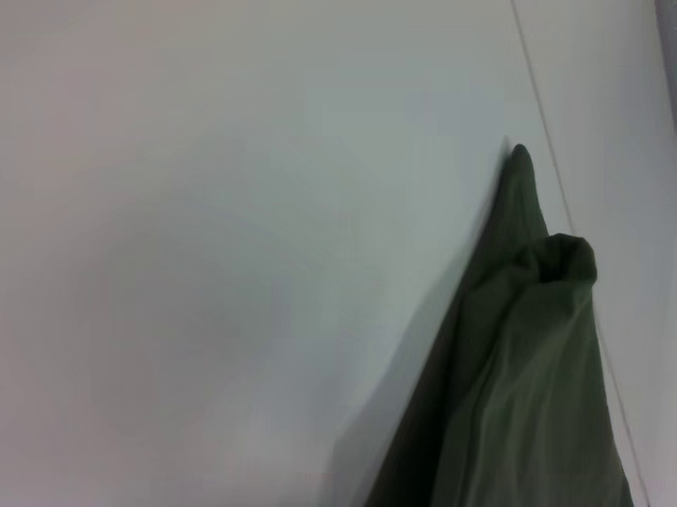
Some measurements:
Operator: is the spot at pixel (x=310, y=445) nearer to camera compared to the spot at pixel (x=572, y=78)
Return a boolean.
Robot: True
Operator: Find the distance between the spot at pixel (x=49, y=275) and the camera. Don't use digits.
Robot: Twelve centimetres
Operator: Now determine: the spot at pixel (x=302, y=17) or the spot at pixel (x=500, y=289), which is farther from the camera?
Robot: The spot at pixel (x=500, y=289)
Operator: i need the depth for the spot at pixel (x=163, y=324)
Don't use digits.
Robot: Fourteen centimetres
Operator: Please tell me the depth of the spot at pixel (x=360, y=252) as seen from the camera. Don't use digits.
Robot: Twenty-two centimetres
Operator: The spot at pixel (x=302, y=17) is how far from the spot at pixel (x=49, y=275)? Don't use digits.
Robot: Twelve centimetres
Operator: What is the Euclidean distance between the spot at pixel (x=360, y=252) and the spot at pixel (x=163, y=324)? Don't use digits.
Robot: Nine centimetres
Operator: Give an estimate of the distance between the spot at pixel (x=310, y=445) and the spot at pixel (x=500, y=289). Don't use digits.
Robot: Fourteen centimetres
